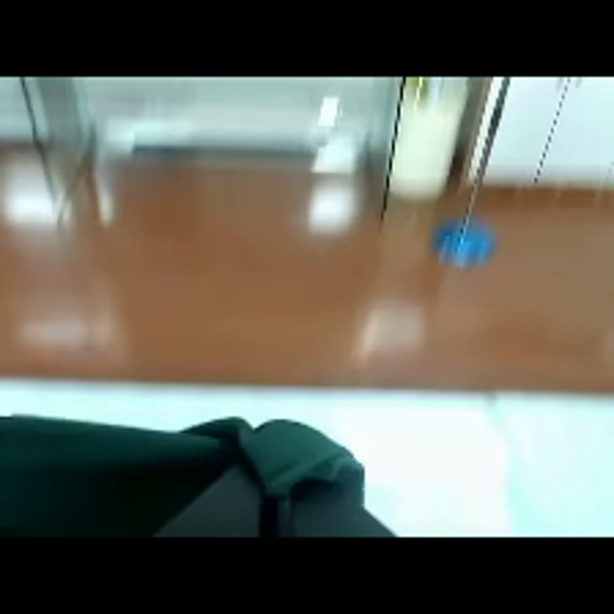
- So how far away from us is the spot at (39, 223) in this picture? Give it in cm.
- about 117.7cm
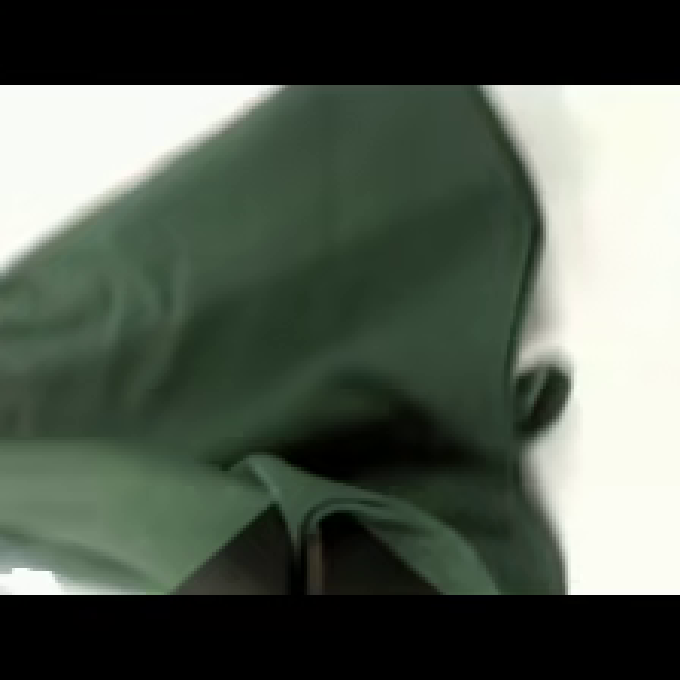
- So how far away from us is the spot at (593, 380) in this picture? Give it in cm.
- about 20.8cm
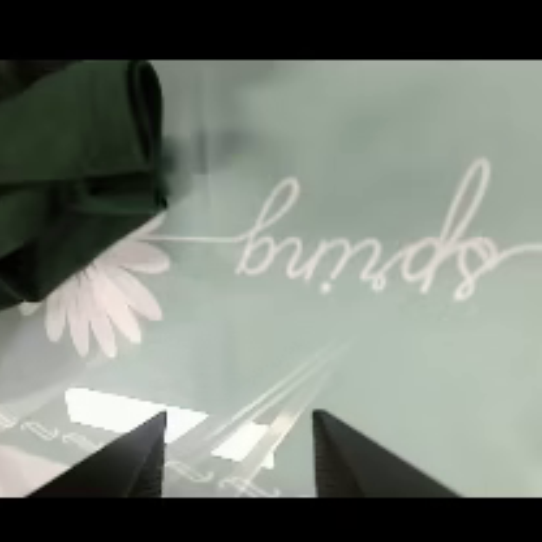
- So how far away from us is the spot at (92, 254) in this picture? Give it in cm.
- about 28.1cm
